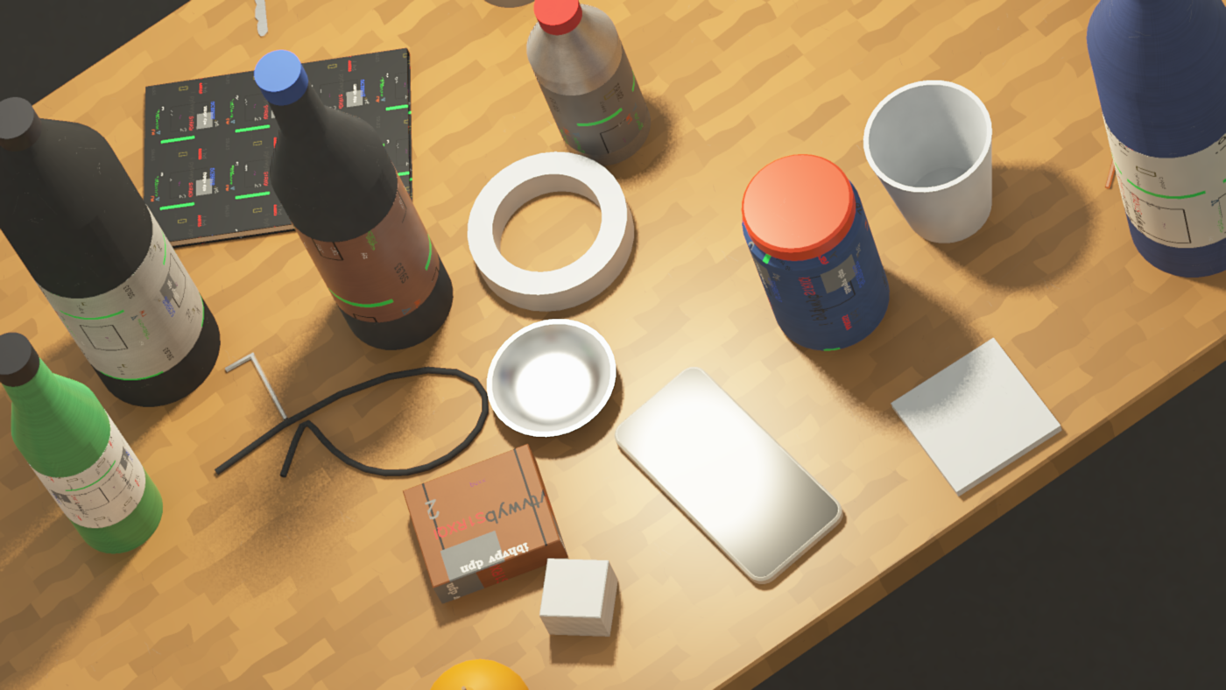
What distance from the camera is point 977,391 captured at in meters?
2.955

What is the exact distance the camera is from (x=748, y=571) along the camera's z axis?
2.928 metres

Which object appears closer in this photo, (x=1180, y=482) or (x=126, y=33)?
(x=1180, y=482)

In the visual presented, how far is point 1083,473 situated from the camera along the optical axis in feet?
12.123

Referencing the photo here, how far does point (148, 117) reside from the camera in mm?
3192

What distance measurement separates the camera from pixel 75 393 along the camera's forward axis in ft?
9.571

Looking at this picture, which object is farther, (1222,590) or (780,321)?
(1222,590)

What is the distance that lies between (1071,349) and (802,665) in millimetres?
763

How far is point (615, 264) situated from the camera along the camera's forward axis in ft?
10.007

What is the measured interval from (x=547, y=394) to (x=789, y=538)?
20.4 cm

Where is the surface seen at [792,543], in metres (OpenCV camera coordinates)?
(0.116, 0.127, 2.931)

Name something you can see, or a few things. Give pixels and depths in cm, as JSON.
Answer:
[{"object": "box", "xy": [484, 524], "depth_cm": 296.4}, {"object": "hex key", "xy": [264, 380], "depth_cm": 307.9}]

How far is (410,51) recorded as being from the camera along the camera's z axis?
10.444 ft

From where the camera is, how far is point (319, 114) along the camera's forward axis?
2865mm

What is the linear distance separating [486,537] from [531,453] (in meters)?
0.065

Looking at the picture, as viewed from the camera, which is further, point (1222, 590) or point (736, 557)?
point (1222, 590)

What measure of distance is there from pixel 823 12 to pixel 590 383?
1.039 feet

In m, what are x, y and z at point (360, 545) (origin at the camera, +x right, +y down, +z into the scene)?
(-0.167, 0.132, 3.006)
